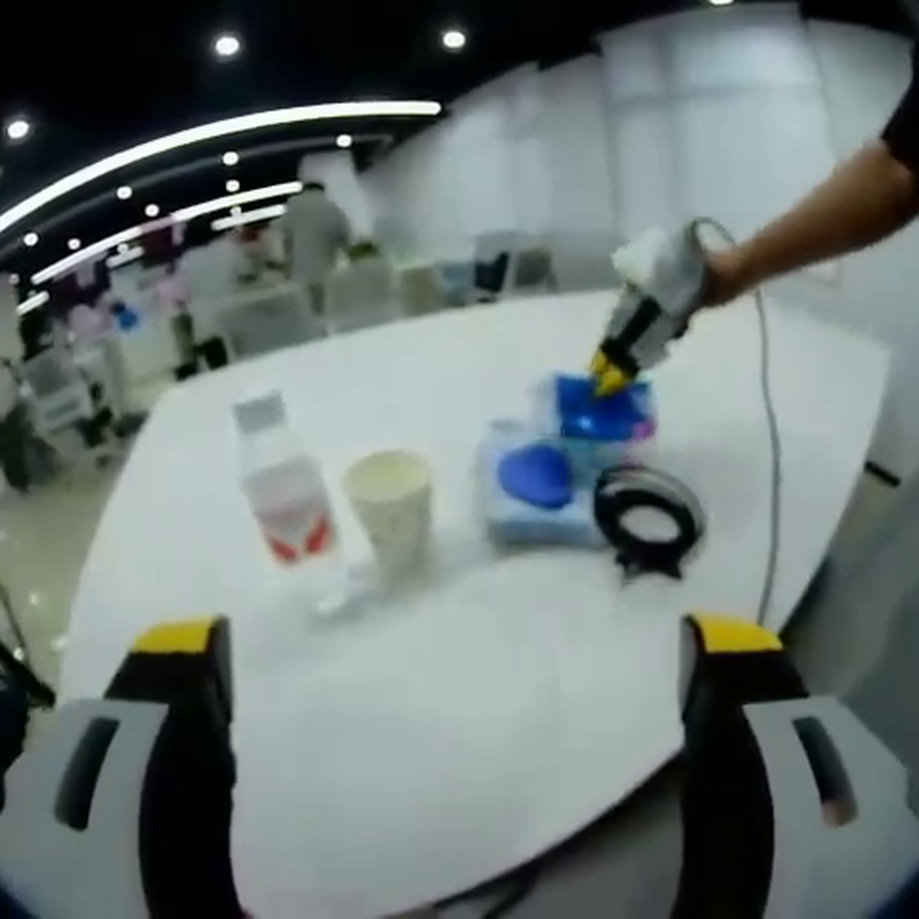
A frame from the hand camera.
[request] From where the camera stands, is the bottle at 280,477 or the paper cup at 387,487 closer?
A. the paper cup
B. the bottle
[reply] B
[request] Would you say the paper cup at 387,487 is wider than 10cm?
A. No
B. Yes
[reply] A
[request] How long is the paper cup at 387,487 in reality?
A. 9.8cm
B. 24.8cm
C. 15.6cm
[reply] A
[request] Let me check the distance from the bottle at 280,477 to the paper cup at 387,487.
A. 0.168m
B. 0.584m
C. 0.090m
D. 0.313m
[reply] C
